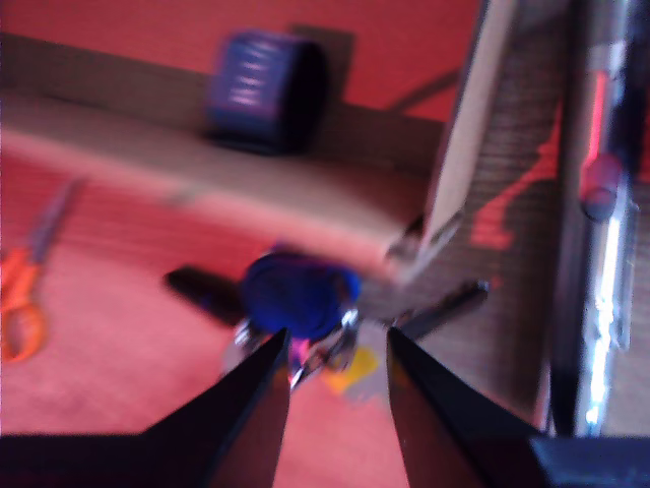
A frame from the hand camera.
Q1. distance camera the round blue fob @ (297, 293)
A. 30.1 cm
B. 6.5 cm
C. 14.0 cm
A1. C

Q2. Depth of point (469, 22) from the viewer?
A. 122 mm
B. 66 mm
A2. A

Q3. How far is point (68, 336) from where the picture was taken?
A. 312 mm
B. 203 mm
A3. B

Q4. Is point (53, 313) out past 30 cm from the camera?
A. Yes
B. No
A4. B

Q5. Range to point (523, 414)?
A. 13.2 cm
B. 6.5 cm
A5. A

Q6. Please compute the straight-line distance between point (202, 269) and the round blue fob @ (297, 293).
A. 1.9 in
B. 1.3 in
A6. A

